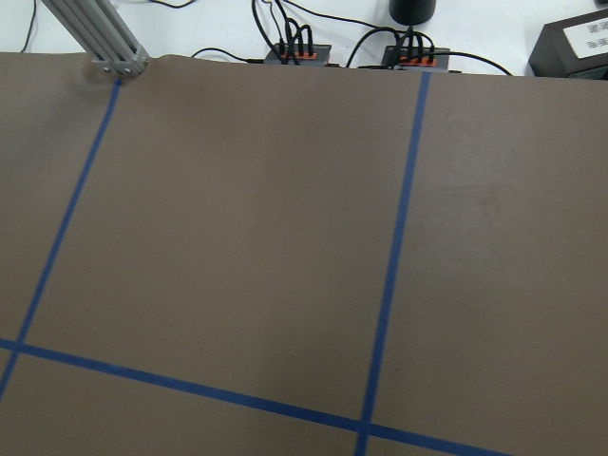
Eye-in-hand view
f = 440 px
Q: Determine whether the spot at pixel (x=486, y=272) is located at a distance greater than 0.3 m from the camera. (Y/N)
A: Y
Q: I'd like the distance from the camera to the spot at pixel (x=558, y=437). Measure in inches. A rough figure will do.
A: about 15 in
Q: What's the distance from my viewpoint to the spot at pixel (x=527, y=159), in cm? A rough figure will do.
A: about 47 cm
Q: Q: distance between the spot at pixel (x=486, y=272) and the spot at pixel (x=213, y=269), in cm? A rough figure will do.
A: about 29 cm
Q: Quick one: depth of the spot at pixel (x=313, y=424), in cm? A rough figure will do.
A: about 42 cm
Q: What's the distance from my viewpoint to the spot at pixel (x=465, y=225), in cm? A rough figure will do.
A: about 45 cm
